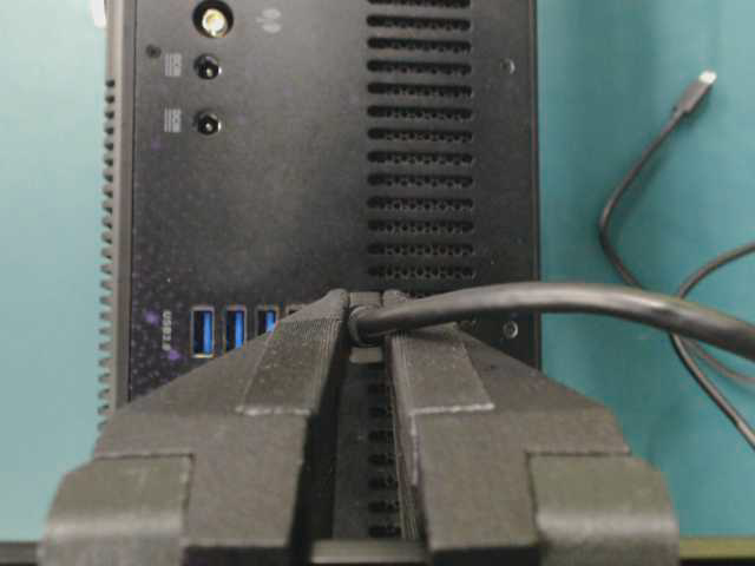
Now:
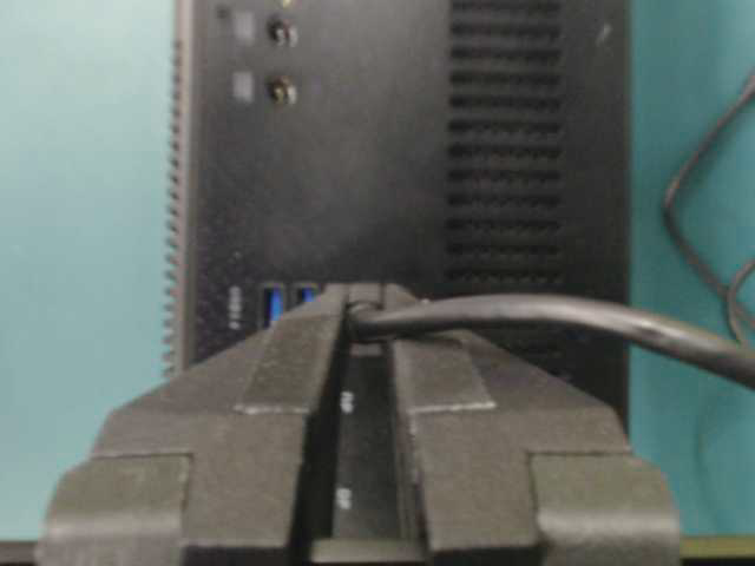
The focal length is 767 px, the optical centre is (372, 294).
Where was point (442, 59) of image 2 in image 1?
[361, 95]
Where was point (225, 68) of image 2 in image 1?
[156, 105]
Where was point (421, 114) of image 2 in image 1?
[342, 146]
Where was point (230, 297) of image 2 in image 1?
[162, 321]
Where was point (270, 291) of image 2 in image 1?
[201, 314]
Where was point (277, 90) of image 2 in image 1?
[207, 125]
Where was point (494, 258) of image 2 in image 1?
[414, 279]
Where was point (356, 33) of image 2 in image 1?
[280, 71]
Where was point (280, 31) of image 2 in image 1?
[207, 70]
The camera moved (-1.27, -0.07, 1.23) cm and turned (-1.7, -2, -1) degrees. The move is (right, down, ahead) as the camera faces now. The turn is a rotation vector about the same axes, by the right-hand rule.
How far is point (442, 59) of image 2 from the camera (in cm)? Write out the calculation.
Same point in image 1: (361, 95)
Lens distortion: small
Corrected for the turn = (361, 95) rotated by (1.7, 2, 1) degrees = (392, 71)
Disparity in x = 392 - 442 = -50 px
Pixels from centre = 392 - 372 = 20 px
Depth = (focal length · move right - pixels from centre · move ahead) / disparity = (767 · (-1.27) - 20 · 1.23) / (-50) = (-974.09 - 24.6) / (-50) = -998.69 / (-50) = 20.0 cm
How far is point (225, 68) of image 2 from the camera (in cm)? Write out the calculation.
Same point in image 1: (156, 105)
Lens distortion: small
Corrected for the turn = (156, 105) rotated by (1.7, 2, 1) degrees = (187, 79)
Disparity in x = 187 - 225 = -38 px
Pixels from centre = 187 - 372 = -185 px
Depth = (focal length · move right - pixels from centre · move ahead) / disparity = (767 · (-1.27) - (-185) · 1.23) / (-38) = (-974.09 - (-227.55)) / (-38) = -746.54 / (-38) = 19.6 cm
